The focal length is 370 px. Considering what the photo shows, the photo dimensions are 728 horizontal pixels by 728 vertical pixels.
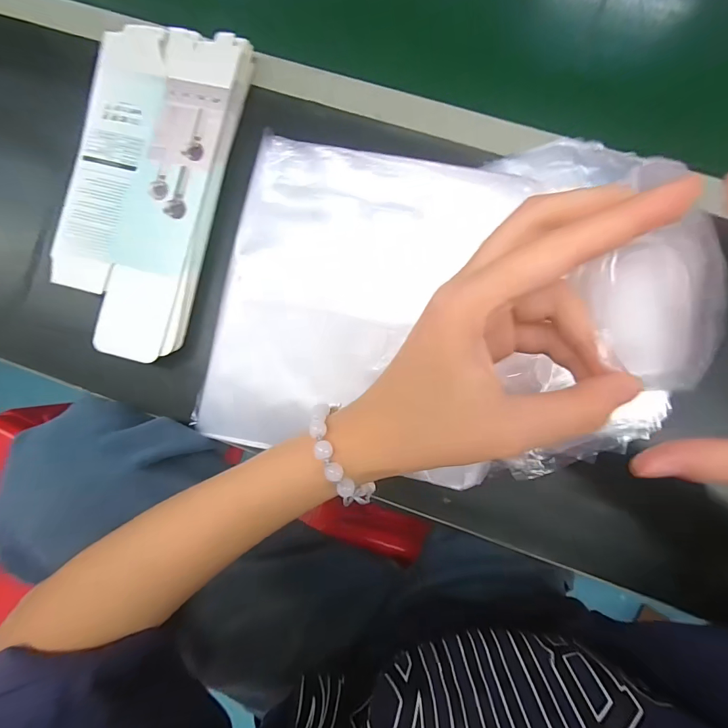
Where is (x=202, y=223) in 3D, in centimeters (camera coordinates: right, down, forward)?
(-13.5, -11.7, 30.9)

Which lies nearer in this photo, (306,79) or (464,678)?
(464,678)

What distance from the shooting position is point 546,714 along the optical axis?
239 millimetres

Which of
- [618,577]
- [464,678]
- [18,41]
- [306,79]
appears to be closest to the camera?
[464,678]

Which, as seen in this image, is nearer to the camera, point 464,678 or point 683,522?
point 464,678

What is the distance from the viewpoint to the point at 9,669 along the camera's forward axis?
6.88 inches

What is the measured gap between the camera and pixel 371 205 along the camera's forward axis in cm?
30.0

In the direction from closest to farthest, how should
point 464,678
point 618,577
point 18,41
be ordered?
point 464,678 → point 618,577 → point 18,41

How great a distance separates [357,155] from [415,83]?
234 mm

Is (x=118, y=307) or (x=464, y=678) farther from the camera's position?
(x=118, y=307)

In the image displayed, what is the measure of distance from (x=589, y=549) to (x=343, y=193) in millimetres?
357

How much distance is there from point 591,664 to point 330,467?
0.25 meters

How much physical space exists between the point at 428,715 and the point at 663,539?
0.22 metres

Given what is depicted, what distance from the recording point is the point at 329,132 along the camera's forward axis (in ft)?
1.05

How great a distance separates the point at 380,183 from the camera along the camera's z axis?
11.99 inches

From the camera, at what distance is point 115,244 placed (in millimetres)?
305

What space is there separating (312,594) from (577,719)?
9.09 inches

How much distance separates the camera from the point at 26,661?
175mm

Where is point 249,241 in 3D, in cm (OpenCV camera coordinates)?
(-9.3, -9.9, 30.1)

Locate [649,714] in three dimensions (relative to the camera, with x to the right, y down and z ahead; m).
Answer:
(0.164, 0.201, 0.213)

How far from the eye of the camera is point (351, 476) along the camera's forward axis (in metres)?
0.17

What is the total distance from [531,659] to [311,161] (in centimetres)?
42.5

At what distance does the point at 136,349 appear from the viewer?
0.30m
